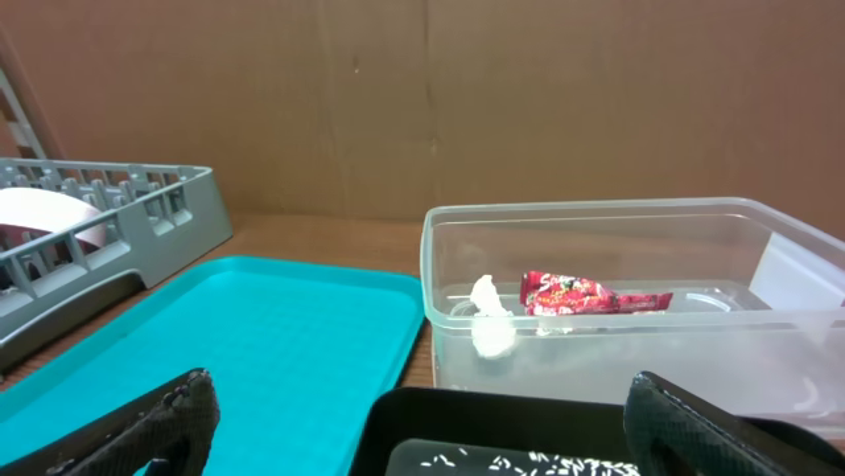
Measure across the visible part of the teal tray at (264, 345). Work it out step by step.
Actual size ~ 31.4 cm
Edges: (44, 366), (404, 366)
Size in pixels = 404 - 44 = 360 px
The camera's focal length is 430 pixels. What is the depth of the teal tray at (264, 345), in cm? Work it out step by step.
Depth = focal length * actual size / size in pixels = 430 * 31.4 / 360 = 37.5 cm
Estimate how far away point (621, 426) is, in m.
0.270
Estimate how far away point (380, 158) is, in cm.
63.1
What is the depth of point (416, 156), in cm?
61.6
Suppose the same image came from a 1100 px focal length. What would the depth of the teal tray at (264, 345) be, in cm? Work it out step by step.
Depth = focal length * actual size / size in pixels = 1100 * 31.4 / 360 = 95.9 cm
